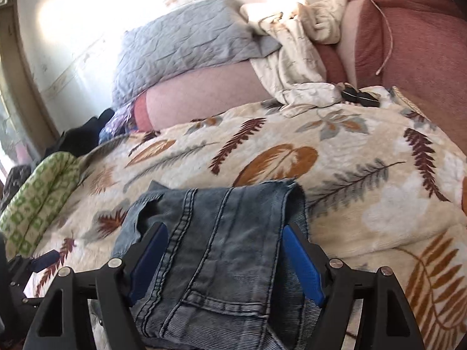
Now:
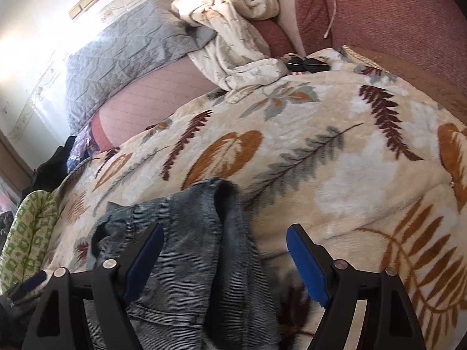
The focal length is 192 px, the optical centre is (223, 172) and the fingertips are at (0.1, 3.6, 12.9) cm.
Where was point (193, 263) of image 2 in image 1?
[256, 256]
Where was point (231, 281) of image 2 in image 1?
[292, 277]
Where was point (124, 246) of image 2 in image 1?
[179, 228]
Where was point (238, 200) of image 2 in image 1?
[306, 205]
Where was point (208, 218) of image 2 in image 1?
[274, 216]
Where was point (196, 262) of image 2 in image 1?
[258, 256]
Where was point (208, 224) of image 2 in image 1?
[272, 222]
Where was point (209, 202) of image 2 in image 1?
[280, 201]
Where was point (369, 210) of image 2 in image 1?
[405, 234]
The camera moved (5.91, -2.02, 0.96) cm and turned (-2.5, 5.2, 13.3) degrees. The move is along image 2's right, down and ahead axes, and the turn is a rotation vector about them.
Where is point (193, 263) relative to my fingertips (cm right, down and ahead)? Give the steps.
Match in image 1: (256, 256)
Lens distortion: too large to triangulate
Depth ~ 16.0 cm
Right of the camera ~ -2.8 cm
Down from the camera ~ 8.3 cm
Offset = (right, down, depth) - fingertips = (-2.8, 8.3, 16.0) - (0.1, 3.6, 12.9) = (-2.9, 4.7, 3.1) cm
Would the fingertips close on that exact spot? no
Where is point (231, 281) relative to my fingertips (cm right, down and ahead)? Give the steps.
Match in image 1: (292, 277)
Lens distortion: too large to triangulate
Depth ~ 13.7 cm
Right of the camera ~ 0.7 cm
Down from the camera ~ 8.7 cm
Offset = (right, down, depth) - fingertips = (0.7, 8.7, 13.7) - (0.1, 3.6, 12.9) = (0.6, 5.1, 0.8) cm
Would the fingertips close on that exact spot? no
